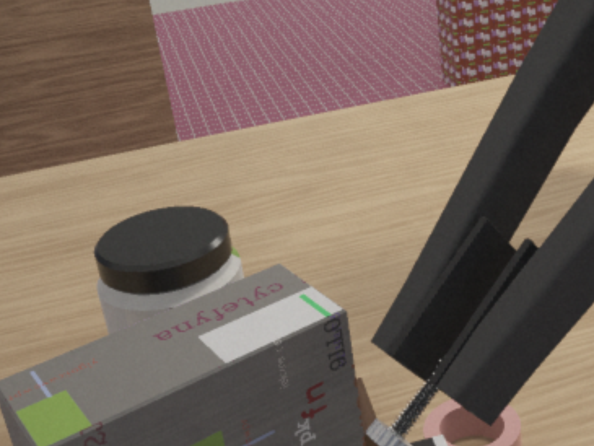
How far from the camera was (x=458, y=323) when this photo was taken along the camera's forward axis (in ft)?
0.808

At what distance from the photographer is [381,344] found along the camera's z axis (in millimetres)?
239

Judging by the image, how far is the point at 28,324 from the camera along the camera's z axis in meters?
0.673

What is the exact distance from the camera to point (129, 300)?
0.453 metres

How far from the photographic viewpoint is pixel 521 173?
0.250m

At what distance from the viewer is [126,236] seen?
47.1 cm

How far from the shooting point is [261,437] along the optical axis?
291 millimetres
